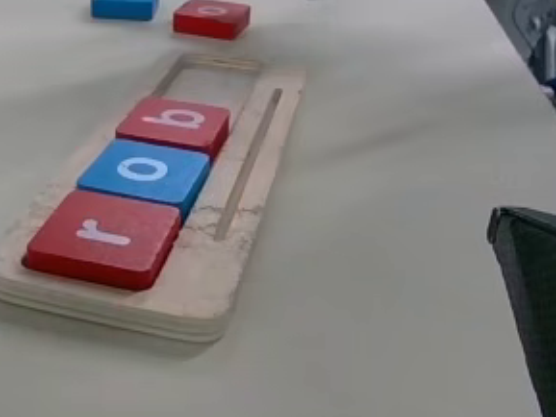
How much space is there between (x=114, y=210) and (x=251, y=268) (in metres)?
0.041

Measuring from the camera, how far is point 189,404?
0.533ft

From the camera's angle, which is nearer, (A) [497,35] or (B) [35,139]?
(B) [35,139]

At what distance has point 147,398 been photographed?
0.533 ft

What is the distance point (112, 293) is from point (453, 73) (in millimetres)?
225

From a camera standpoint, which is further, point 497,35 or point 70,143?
point 497,35

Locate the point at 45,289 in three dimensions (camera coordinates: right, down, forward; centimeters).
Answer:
(-5.7, 2.0, 18.0)

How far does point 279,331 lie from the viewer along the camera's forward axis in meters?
0.189

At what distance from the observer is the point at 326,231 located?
23.0 cm

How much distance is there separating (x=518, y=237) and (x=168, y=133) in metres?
0.162

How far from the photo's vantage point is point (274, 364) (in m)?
0.178

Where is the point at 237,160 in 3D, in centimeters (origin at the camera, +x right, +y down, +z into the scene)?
(-1.4, -1.6, 24.8)

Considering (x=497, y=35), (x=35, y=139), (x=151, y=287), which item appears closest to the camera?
(x=151, y=287)

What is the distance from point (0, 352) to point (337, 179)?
0.130 m

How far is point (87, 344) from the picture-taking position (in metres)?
0.175

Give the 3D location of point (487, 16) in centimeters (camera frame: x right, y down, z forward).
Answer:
(11.8, -11.0, 44.1)

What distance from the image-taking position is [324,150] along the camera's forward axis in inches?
10.85

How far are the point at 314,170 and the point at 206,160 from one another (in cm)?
4.8

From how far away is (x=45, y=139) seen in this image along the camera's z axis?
26.2 cm

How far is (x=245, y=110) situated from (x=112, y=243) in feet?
0.367

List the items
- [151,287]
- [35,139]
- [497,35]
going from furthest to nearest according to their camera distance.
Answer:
[497,35]
[35,139]
[151,287]

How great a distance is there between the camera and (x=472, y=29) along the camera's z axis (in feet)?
1.366
